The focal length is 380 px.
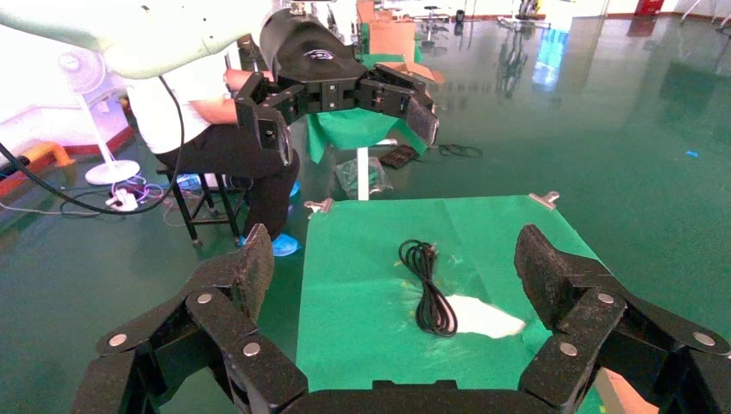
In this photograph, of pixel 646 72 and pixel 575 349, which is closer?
pixel 575 349

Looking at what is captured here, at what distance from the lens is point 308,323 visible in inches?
23.38

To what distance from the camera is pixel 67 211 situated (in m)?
1.450

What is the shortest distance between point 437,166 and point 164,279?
110.9 centimetres

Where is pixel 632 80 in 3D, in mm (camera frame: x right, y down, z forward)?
(1759, -868, 2477)

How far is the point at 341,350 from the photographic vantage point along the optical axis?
0.553 meters

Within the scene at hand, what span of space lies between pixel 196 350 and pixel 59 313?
50.08 inches

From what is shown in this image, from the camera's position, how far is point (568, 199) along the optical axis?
4.728 ft

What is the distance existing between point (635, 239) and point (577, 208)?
0.214 m

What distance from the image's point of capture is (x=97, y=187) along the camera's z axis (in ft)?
5.217

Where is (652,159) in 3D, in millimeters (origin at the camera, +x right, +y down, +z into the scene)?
(1302, -237, 1701)

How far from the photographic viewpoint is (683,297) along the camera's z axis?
41.51 inches

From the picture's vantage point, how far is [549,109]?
2.149 m

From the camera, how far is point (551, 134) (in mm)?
1900

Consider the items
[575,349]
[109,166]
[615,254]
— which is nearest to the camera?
[575,349]

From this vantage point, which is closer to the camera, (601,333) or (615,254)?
(601,333)

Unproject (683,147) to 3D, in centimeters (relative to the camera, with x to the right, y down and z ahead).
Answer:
(152.2, -30.5, 179.7)

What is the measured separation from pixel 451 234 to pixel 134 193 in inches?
54.65

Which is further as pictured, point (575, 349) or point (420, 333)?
point (420, 333)

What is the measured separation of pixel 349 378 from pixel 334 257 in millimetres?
252

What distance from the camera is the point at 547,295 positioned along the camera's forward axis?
12.0 centimetres

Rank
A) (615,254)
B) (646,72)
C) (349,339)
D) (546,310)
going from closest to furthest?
1. (546,310)
2. (349,339)
3. (615,254)
4. (646,72)

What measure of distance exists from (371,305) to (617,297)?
1.794 ft
